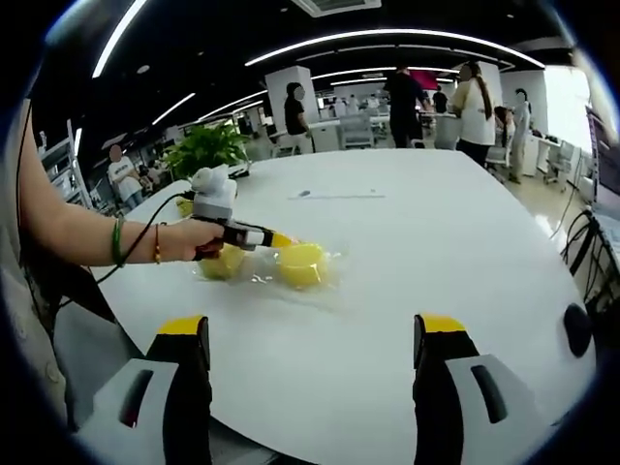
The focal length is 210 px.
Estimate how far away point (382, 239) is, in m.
0.376
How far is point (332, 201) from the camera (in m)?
0.557
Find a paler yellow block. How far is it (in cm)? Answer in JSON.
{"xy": [225, 266], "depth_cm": 35.9}
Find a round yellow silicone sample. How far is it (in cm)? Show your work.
Pixel: (302, 265)
Edges: (280, 269), (324, 260)
Apparent span = sqrt((324 - 280)^2 + (269 - 260)^2) = 45 px
Physical span ≈ 7.0 cm
Distance from the camera = focal length * physical span / apparent span = 210 * 7.0 / 45 = 32.7 cm
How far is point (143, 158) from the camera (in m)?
3.971
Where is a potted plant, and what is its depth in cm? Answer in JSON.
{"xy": [209, 147], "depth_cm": 69.8}
